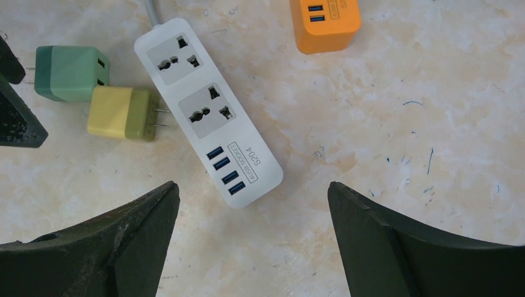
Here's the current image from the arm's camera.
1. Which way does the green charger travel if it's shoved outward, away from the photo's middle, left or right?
left
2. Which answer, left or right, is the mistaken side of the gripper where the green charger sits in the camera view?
right
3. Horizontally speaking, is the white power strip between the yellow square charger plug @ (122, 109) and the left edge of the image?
no
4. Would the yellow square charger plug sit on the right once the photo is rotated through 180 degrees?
yes
